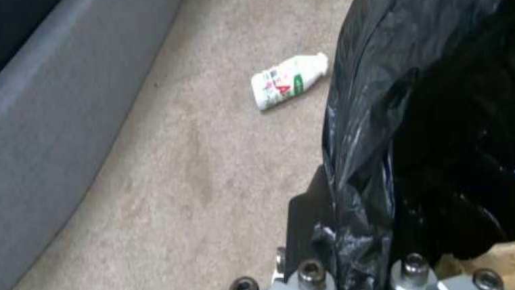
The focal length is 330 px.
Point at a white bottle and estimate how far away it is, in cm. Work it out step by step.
Position in the image: (287, 80)
Opposite edges: (254, 94), (327, 60)
Apparent span = sqrt((327 - 254)^2 + (94 - 60)^2) = 81 px
Actual span: about 14.5 cm
Distance = focal length * actual span / apparent span = 330 * 14.5 / 81 = 59.1 cm
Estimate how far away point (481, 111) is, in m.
0.20
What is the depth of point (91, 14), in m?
0.55
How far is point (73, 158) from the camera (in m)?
0.56
